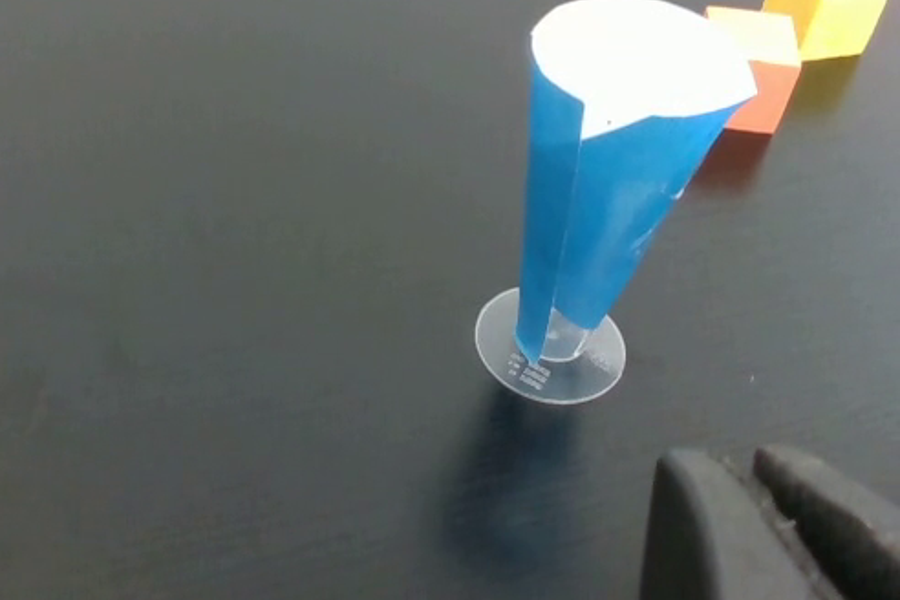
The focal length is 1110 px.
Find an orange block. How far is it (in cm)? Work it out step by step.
Pixel: (763, 33)
Opposite edges: (748, 12), (771, 132)
Size in pixels = sqrt((771 - 748)^2 + (132 - 12)^2) = 122 px
True size: about 5.1 cm
Depth = focal length * true size / size in pixels = 1110 * 5.1 / 122 = 46.4 cm
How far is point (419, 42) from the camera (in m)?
0.516
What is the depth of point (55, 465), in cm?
34.5
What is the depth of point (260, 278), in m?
0.404
